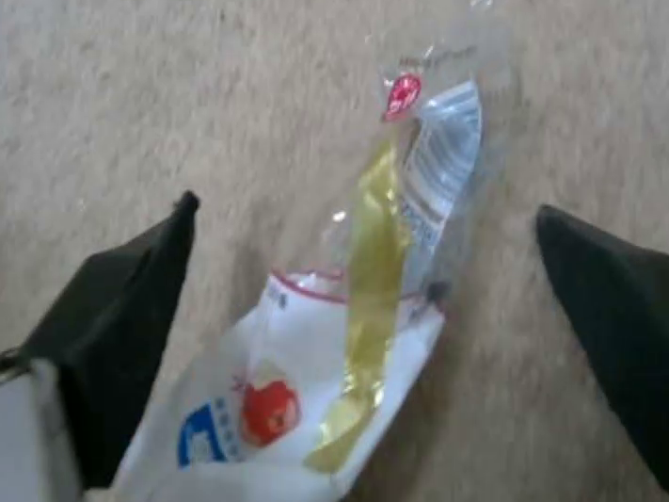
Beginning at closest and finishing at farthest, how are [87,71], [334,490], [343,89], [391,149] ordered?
[334,490] → [391,149] → [343,89] → [87,71]

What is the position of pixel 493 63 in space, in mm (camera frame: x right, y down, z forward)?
(47, -42, 136)

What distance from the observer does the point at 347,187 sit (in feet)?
0.442

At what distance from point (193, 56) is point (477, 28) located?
0.324 feet

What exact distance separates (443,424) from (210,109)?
0.106m

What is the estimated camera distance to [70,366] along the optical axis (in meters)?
0.075

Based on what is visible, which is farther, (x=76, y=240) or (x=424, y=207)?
(x=76, y=240)

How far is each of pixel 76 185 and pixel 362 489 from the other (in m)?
0.125

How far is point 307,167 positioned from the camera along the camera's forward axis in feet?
0.461

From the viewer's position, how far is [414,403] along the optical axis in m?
0.113

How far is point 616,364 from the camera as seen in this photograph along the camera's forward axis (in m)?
0.093

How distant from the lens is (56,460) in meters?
0.069

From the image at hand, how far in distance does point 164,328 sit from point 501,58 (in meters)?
0.109

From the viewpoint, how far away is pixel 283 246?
0.441 ft

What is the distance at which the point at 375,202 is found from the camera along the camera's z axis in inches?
4.54

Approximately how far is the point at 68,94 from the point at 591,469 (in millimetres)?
194

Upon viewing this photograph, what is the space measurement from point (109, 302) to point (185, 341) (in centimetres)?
4.8

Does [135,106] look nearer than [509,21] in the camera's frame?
No

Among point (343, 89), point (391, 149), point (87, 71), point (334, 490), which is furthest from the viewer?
point (87, 71)

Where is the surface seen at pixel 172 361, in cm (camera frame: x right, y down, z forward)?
(-4.7, 2.4, 13.3)

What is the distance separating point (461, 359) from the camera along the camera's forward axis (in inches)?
4.48

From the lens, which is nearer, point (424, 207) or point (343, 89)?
point (424, 207)

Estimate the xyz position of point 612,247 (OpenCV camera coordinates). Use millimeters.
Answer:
(58, -1, 96)
